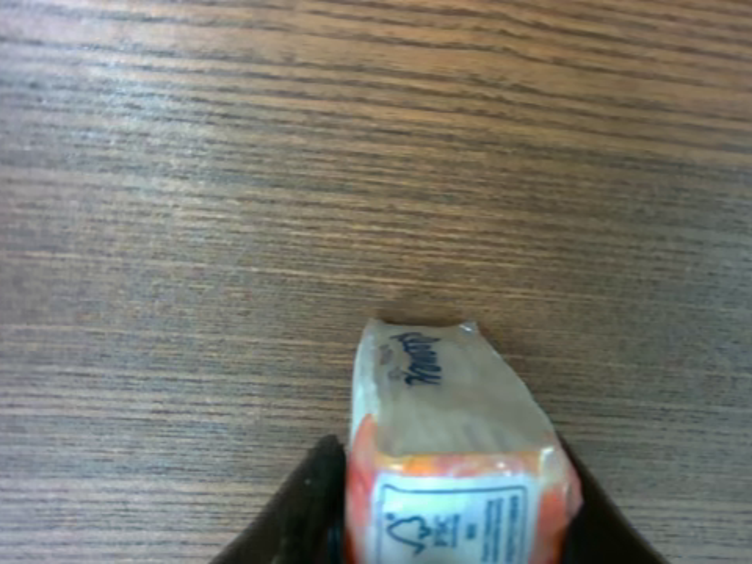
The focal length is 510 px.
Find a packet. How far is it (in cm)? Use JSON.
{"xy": [461, 483], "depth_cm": 6.4}
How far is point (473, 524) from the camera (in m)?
0.07
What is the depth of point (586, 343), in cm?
11.4
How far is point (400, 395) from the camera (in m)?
0.08
